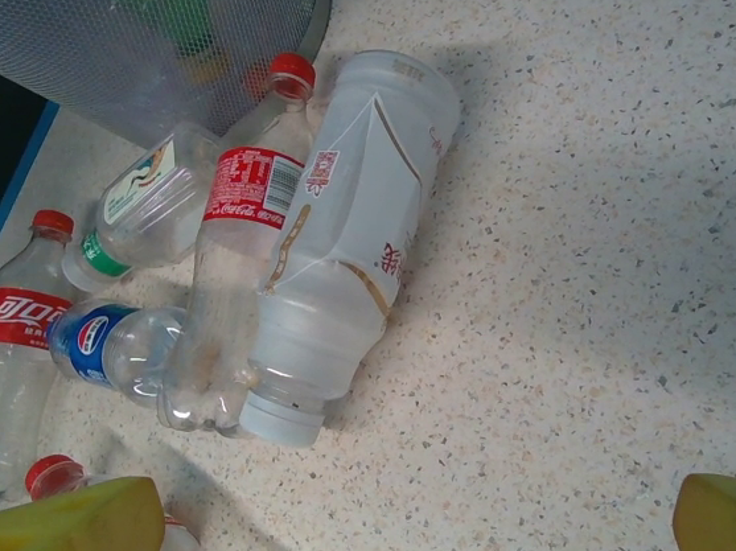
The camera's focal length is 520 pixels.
### Project the centers of the red-labelled bottle at (29, 292) and the white bottle at (149, 212) onto the image's horizontal axis. Which end of the resulting interval, left or right, comes from the red-labelled bottle at (29, 292)?
left

### To separate the red-labelled bottle at (29, 292) from the white bottle at (149, 212) by inserting the gripper between them, on which side of the red-labelled bottle at (29, 292) does it enter in the image, right or left?
right

